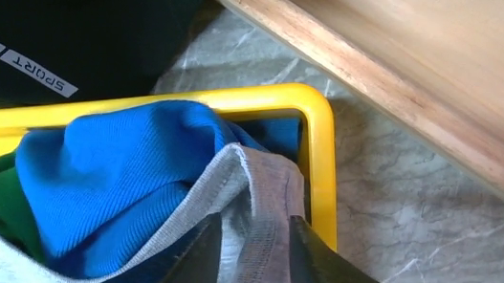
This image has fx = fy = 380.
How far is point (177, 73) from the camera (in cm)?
25.5
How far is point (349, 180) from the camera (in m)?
0.237
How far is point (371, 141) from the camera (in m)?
0.231
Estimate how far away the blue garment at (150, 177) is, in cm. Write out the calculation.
Physical size ≈ 11.3 cm
Edge pixels: (33, 214), (258, 144)
Apparent size = sqrt((258 - 33)^2 + (214 - 144)^2) = 236 px
Depth = focal length * physical size / apparent size = 380 * 11.3 / 236 = 18.2 cm
